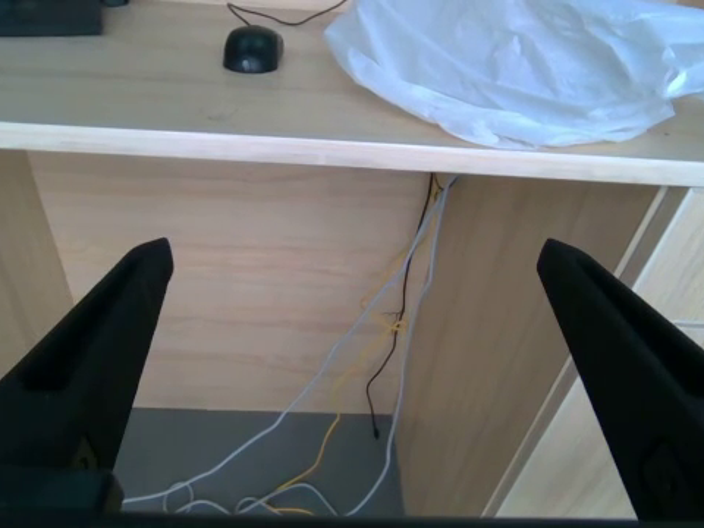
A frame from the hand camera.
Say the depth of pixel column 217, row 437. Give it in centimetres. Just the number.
112.7
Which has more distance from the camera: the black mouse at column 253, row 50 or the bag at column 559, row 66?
black mouse
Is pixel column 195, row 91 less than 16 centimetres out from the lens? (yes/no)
no
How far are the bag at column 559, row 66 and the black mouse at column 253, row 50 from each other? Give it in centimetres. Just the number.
26.6
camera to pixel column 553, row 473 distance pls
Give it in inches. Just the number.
23.0
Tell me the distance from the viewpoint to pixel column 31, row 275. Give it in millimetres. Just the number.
804
